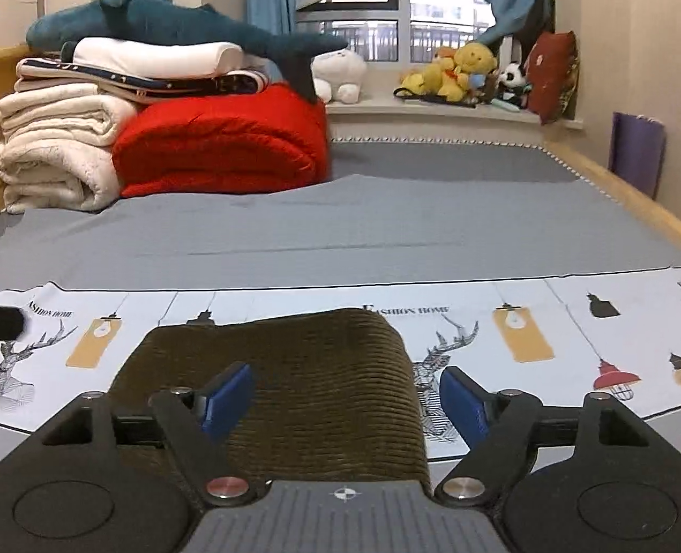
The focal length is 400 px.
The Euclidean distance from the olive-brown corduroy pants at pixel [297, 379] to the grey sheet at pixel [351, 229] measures 47.0 cm.
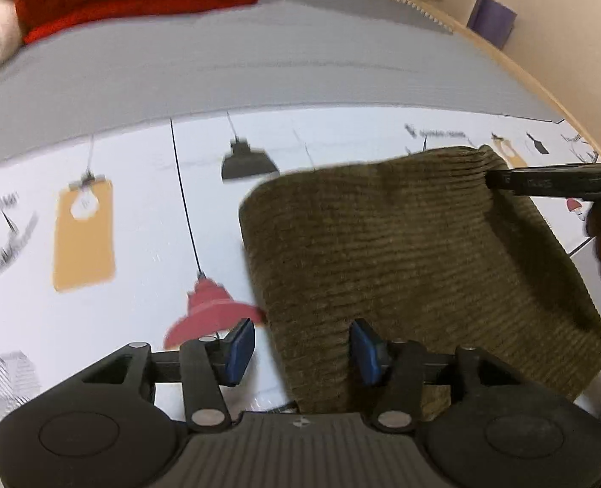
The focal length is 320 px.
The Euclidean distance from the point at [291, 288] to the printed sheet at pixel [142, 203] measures 16.8 cm.
